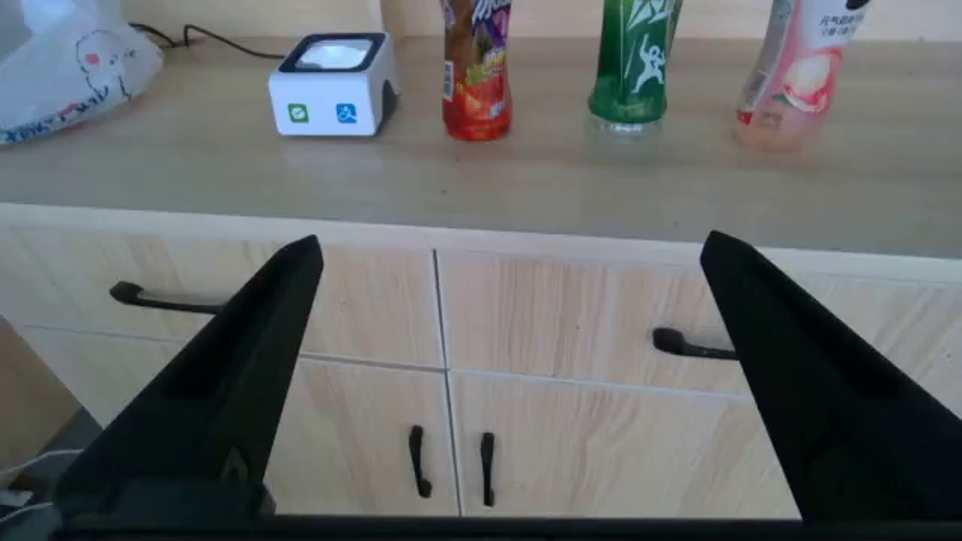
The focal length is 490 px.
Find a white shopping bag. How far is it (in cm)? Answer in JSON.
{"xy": [60, 83], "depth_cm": 50.2}
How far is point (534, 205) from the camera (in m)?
0.384
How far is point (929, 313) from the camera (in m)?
0.357
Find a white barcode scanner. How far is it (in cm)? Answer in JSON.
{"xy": [334, 84], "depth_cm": 44.8}
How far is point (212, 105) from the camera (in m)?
0.556
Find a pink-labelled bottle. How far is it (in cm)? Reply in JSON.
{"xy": [794, 78], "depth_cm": 39.4}
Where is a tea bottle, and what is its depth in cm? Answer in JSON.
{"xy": [477, 72], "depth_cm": 41.9}
